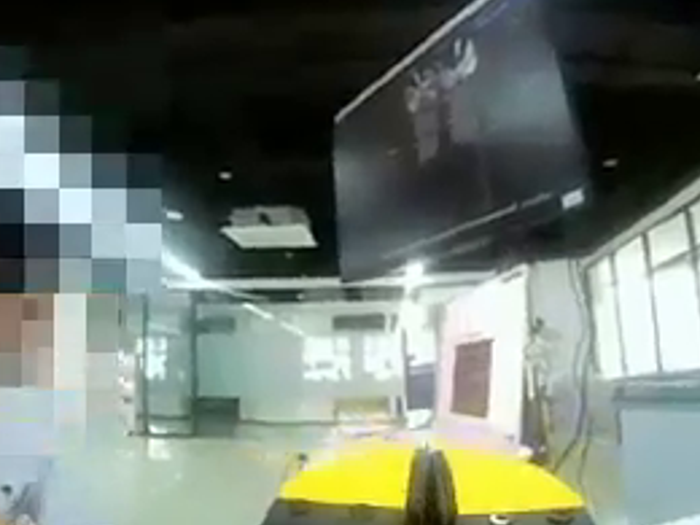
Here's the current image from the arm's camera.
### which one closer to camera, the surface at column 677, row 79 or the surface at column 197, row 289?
the surface at column 677, row 79

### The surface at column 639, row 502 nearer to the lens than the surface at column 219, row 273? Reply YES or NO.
YES

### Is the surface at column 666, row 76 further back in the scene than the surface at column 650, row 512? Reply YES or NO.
YES

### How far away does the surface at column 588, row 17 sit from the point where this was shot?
2.47 m

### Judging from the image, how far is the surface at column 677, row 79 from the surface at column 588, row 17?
0.89 m

